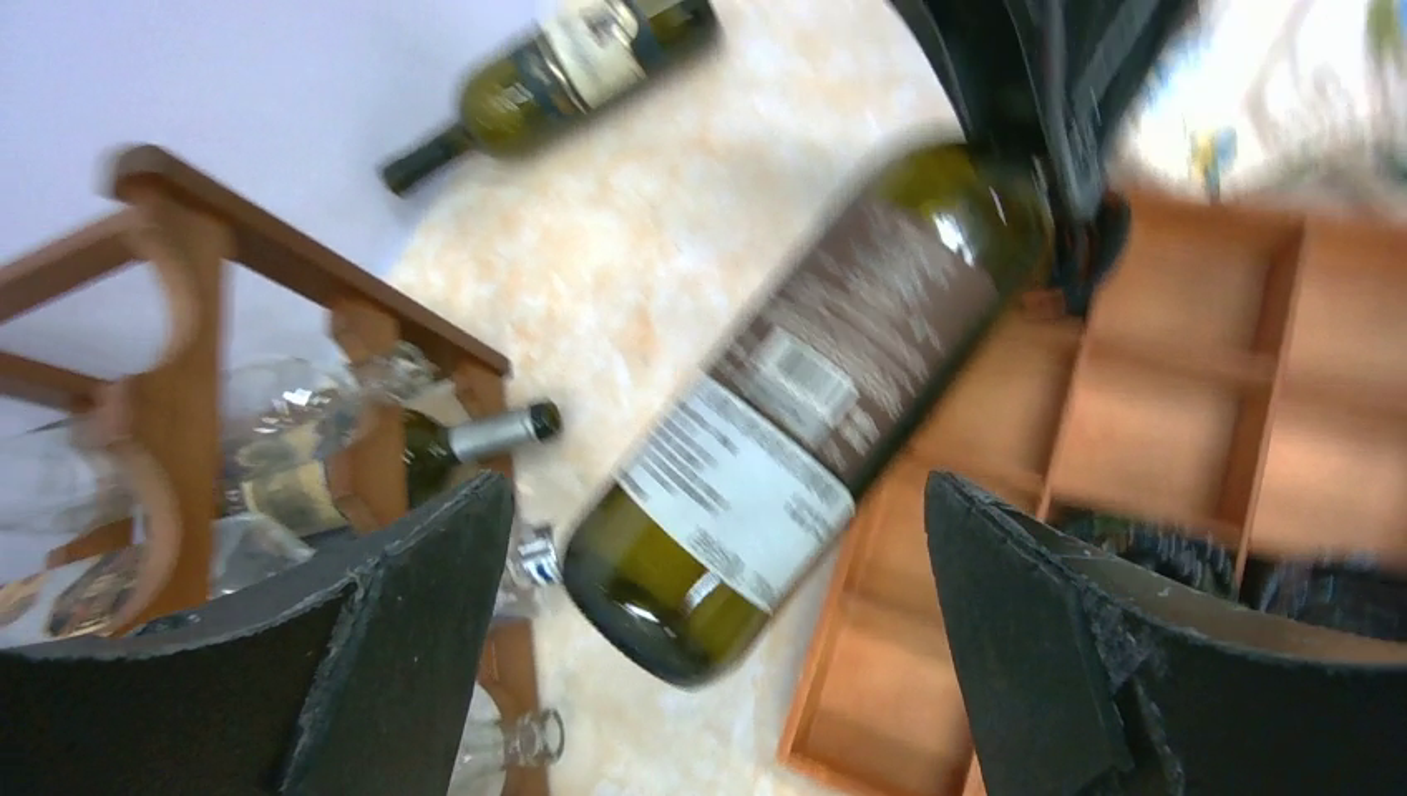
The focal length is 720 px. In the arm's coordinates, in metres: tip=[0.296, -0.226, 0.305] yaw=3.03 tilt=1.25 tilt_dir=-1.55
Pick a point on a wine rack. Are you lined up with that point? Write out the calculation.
Wine rack: pixel (188, 228)
Where the gripper would land, going straight down: (814, 549)
Gap right in the picture ≈ -0.260 m
Gap up in the picture ≈ 0.144 m
Picture right, in the arm's axes = (cos(yaw), sin(yaw)) = (cos(3.03), sin(3.03)) = (-0.994, 0.111)
Picture up, in the arm's axes = (-sin(yaw), cos(yaw)) = (-0.111, -0.994)
Move = gap right × picture right + gap up × picture up = -0.260 × (-0.994, 0.111) + 0.144 × (-0.111, -0.994) = (0.242, -0.172) m
New position = tip + move = (0.296, -0.226) + (0.242, -0.172) = (0.538, -0.398) m
Distance to move = √(0.242² + (-0.172)²) = 0.297 m
Lined up (within 0.02 m)? 0.297 ≥ 0.02, so no
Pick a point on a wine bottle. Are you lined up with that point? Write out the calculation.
Wine bottle: pixel (291, 496)
Where the gripper would land, going straight down: (814, 549)
Gap right in the picture ≈ -0.285 m
Gap up in the picture ≈ 0.047 m
Picture right, in the arm's axes = (cos(yaw), sin(yaw)) = (cos(3.03), sin(3.03)) = (-0.994, 0.111)
Picture up, in the arm's axes = (-sin(yaw), cos(yaw)) = (-0.111, -0.994)
Move = gap right × picture right + gap up × picture up = -0.285 × (-0.994, 0.111) + 0.047 × (-0.111, -0.994) = (0.278, -0.078) m
New position = tip + move = (0.296, -0.226) + (0.278, -0.078) = (0.574, -0.304) m
Distance to move = √(0.278² + (-0.078)²) = 0.289 m
Lined up (within 0.02 m)? 0.289 ≥ 0.02, so no
